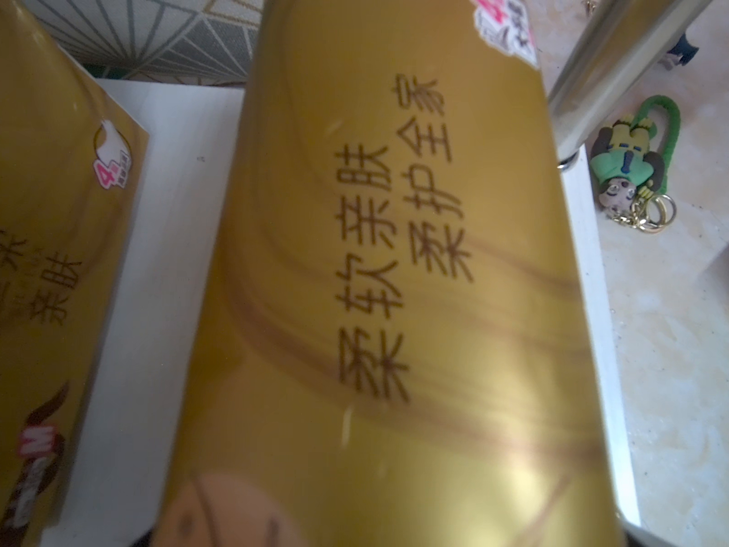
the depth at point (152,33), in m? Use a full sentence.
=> In camera coordinates, point (152,33) has a depth of 0.162 meters.
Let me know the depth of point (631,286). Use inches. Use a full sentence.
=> Point (631,286) sits 7.6 inches from the camera.
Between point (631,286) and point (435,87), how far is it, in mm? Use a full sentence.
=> As the crow flies, point (435,87) to point (631,286) is 215 millimeters.
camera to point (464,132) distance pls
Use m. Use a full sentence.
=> The z-distance from the camera to point (464,132) is 0.061 meters.
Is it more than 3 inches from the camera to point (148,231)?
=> yes
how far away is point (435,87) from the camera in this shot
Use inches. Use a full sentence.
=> In this image, the depth of point (435,87) is roughly 2.4 inches.
